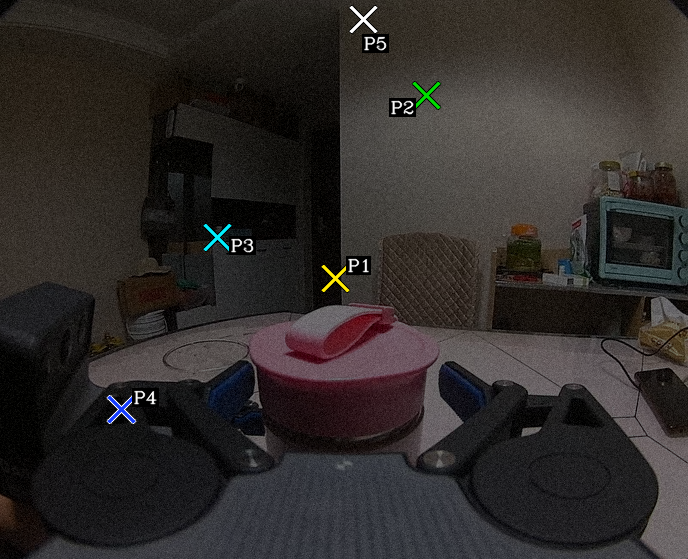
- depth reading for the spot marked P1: 3.22 meters
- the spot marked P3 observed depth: 2.40 meters
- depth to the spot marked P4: 0.07 meters
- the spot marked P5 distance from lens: 1.29 meters
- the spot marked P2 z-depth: 1.25 meters
